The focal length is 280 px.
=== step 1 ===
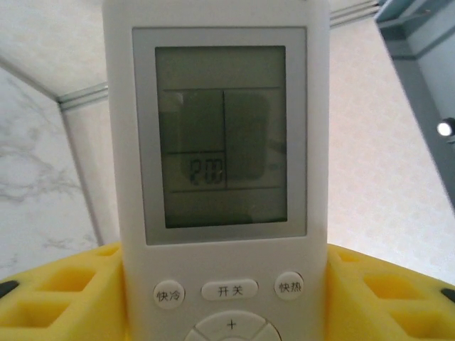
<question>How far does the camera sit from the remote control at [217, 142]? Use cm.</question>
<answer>6.8</answer>
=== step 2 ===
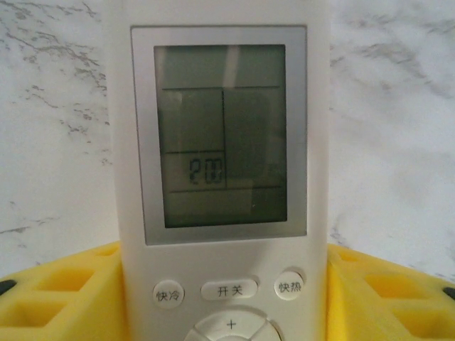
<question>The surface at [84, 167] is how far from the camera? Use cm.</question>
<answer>11.4</answer>
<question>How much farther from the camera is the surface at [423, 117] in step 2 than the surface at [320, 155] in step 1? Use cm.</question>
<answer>8.7</answer>
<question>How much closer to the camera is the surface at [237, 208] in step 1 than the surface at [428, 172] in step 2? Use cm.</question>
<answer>8.8</answer>
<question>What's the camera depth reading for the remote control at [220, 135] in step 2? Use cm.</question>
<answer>6.9</answer>
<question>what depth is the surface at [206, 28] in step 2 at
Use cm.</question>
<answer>6.5</answer>
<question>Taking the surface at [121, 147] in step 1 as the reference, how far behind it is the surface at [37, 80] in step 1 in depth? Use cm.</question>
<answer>57.0</answer>
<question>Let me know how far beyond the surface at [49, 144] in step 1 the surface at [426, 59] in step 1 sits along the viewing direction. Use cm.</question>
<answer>204.5</answer>
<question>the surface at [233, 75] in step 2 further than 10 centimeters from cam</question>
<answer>Nope.</answer>
